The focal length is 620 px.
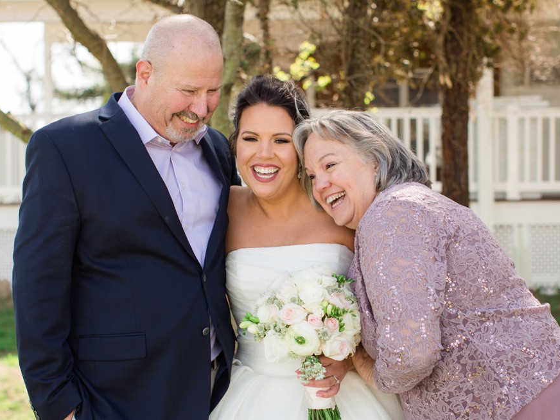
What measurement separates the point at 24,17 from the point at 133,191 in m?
9.80

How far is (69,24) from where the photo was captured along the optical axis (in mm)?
4298

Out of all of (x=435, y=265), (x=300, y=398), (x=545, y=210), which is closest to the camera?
(x=435, y=265)

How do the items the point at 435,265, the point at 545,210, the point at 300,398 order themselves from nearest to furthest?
the point at 435,265 → the point at 300,398 → the point at 545,210

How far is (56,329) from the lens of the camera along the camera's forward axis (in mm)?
2634

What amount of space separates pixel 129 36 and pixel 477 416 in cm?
1067

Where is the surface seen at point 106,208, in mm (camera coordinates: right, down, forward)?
(-752, -7, 2688)

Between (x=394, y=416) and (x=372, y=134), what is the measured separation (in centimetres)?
146

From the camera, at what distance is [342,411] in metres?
3.16

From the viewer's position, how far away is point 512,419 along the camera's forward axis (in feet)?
8.30

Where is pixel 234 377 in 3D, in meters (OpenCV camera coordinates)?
(-0.25, 0.91, 3.35)

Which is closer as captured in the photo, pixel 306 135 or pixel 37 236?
pixel 37 236

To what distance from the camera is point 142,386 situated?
2797 millimetres

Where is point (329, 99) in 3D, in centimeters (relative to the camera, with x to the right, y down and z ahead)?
(89, -197, 1109)

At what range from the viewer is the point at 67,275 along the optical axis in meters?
2.65

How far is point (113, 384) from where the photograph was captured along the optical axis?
9.04 ft

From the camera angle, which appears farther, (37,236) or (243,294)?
(243,294)

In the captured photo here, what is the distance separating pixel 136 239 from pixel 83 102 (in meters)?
21.1

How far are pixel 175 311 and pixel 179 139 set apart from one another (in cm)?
81

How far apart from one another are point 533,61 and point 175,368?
8965 millimetres

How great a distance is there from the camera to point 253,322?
2.90m

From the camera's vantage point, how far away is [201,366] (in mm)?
2920

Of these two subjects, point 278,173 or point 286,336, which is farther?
point 278,173
